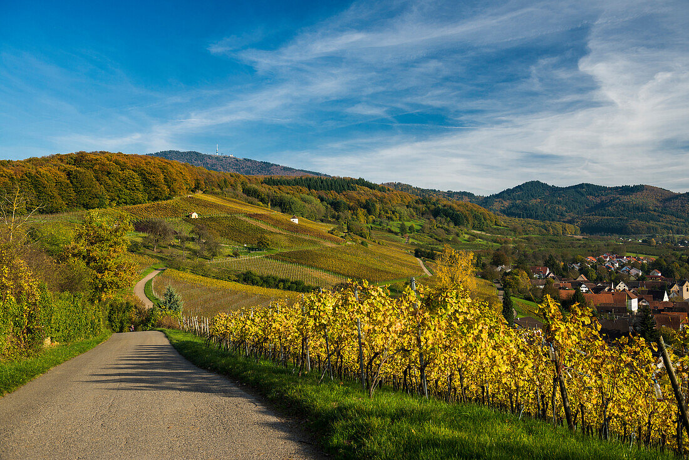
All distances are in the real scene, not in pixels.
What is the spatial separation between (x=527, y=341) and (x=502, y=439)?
3.53m

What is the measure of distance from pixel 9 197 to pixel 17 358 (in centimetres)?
652

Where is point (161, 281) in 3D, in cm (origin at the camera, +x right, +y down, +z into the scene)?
(-2584, 720, 5253)

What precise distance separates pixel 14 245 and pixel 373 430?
15.0 meters

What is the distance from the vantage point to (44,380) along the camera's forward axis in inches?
432

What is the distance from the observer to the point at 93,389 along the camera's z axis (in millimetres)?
9617

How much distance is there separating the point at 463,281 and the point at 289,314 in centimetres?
3802

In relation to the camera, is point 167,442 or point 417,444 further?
point 167,442

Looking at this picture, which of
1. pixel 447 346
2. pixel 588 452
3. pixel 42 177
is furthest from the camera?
pixel 42 177

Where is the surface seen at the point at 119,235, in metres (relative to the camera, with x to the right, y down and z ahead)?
(-16.93, 0.45, 28.08)

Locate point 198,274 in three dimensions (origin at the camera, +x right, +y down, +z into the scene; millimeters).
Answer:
(-23649, 7140, 60219)

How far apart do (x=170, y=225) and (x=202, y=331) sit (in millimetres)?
58012

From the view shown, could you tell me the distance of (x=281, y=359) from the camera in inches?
514

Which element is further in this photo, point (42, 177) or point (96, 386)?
point (42, 177)

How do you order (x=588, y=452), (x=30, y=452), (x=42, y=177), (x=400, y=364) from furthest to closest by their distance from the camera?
(x=42, y=177) → (x=400, y=364) → (x=30, y=452) → (x=588, y=452)

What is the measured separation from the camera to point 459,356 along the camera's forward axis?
7148 millimetres

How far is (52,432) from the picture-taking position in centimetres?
630

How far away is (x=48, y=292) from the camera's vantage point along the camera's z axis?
16.6 metres

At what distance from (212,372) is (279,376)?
3.84 metres

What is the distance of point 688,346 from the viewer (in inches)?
205

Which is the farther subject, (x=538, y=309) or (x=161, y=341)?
(x=161, y=341)

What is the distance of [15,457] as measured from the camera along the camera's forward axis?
5277 mm

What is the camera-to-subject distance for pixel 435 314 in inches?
288
